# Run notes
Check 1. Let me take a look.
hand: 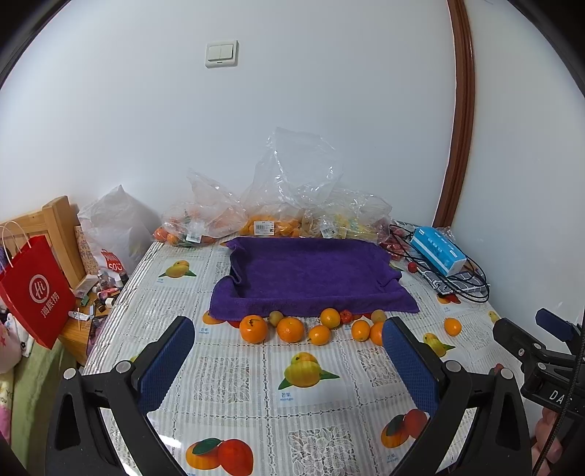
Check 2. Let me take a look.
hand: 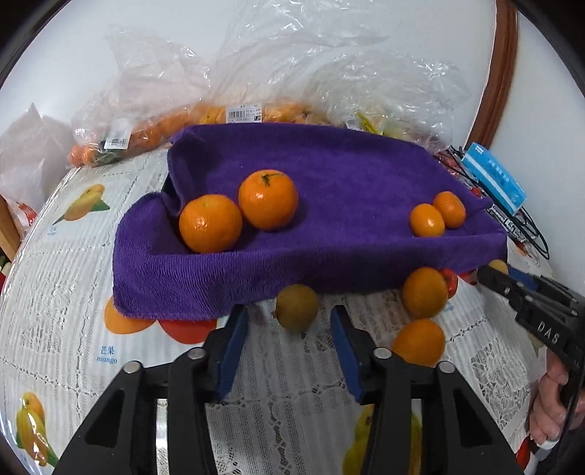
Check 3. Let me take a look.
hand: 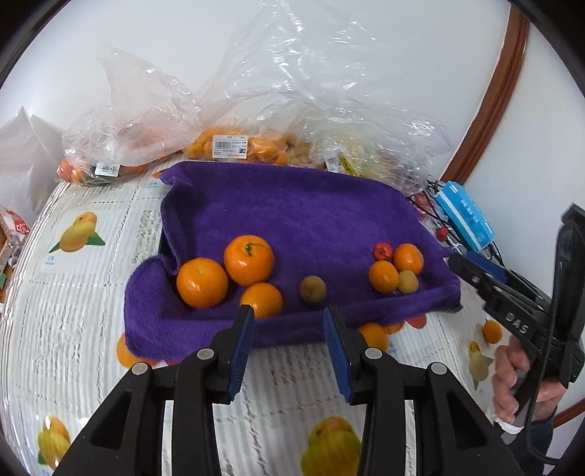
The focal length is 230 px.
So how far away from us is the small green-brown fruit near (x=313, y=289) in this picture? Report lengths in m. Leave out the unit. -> 0.190
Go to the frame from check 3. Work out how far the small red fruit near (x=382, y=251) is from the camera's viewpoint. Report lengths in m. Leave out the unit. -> 0.251
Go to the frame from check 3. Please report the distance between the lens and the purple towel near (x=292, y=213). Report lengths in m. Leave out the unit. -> 0.279
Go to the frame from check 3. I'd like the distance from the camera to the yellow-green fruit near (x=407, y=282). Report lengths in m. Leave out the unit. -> 0.226
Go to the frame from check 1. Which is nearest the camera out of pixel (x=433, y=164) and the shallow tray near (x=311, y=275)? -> shallow tray near (x=311, y=275)
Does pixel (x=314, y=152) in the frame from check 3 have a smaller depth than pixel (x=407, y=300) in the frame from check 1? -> Yes
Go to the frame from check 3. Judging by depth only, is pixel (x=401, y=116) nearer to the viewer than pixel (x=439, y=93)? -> Yes
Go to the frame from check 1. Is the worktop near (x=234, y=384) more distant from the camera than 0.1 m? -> Yes
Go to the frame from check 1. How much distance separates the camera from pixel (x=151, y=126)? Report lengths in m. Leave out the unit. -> 0.502
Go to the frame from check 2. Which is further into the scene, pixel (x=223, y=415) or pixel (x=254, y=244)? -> pixel (x=254, y=244)
